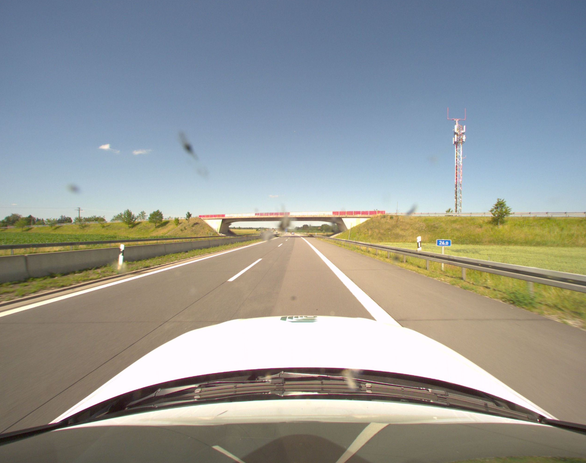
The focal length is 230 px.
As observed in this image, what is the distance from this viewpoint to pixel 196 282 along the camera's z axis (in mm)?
7052

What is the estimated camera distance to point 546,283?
14.2 feet

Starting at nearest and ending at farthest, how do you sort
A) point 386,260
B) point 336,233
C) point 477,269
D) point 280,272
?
point 477,269
point 280,272
point 386,260
point 336,233

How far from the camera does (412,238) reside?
138 feet

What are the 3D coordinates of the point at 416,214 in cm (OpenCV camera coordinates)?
(3112, -426, 5614)

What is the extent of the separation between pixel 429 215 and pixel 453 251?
110ft

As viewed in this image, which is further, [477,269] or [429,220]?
[429,220]

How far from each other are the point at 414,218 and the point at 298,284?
161ft

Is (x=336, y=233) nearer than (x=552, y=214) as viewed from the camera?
No

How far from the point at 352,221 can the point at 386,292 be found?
53280 mm

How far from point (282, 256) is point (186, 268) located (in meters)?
5.65

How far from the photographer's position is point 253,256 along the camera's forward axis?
14532 millimetres

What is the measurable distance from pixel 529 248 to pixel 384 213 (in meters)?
26.0

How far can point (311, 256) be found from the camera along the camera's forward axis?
14166 mm

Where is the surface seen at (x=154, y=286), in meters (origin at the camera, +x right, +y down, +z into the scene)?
(-4.08, 1.59, 6.71)

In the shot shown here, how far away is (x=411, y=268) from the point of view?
881 centimetres

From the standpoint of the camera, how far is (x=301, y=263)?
1094 centimetres

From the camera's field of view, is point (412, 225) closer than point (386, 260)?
No

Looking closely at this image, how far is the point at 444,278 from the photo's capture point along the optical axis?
6995 millimetres

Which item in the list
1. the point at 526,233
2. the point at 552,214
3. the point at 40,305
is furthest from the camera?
the point at 552,214

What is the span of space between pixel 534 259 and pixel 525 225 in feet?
82.7

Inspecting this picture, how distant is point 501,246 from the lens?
3186 cm

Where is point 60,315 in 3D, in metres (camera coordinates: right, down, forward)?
(-4.41, 1.58, 4.35)
